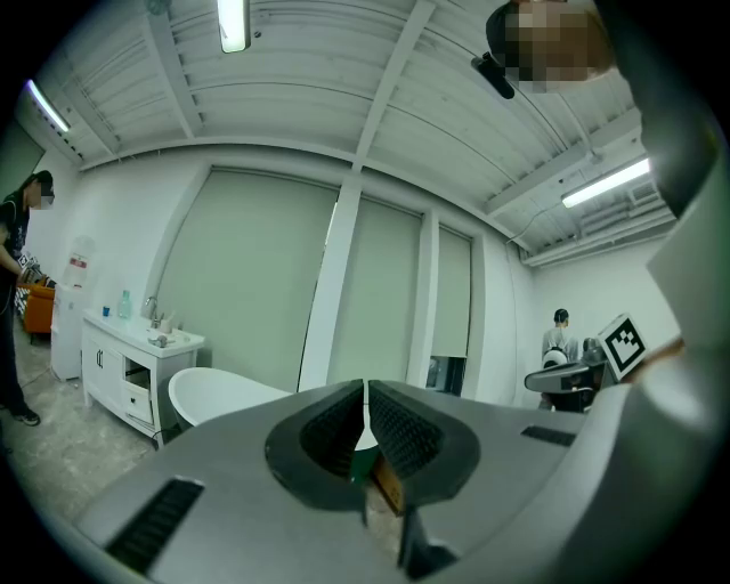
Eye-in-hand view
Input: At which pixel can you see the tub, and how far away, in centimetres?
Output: (222, 395), 82 centimeters
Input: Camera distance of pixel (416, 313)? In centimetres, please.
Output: 174
